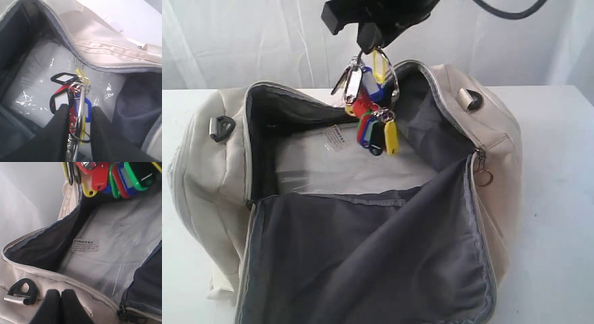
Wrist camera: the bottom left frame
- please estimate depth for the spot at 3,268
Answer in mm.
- Estimated at 332 millimeters.
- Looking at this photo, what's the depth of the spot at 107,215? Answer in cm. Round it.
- It's about 50 centimeters away.
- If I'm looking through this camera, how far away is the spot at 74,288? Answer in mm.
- Maybe 259 millimeters.
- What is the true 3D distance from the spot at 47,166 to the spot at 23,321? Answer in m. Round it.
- I get 0.66 meters.
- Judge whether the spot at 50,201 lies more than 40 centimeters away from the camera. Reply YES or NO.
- YES
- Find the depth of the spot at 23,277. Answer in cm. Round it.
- 30 centimeters.
